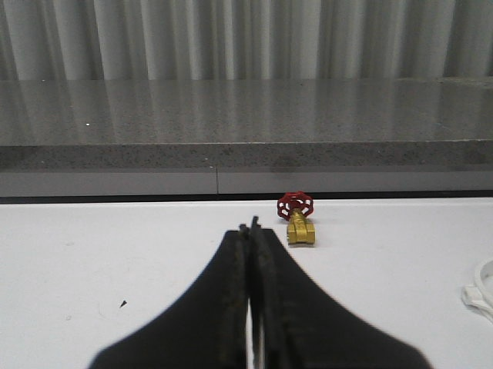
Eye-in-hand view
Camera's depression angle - 24°
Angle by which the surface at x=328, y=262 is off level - 0°
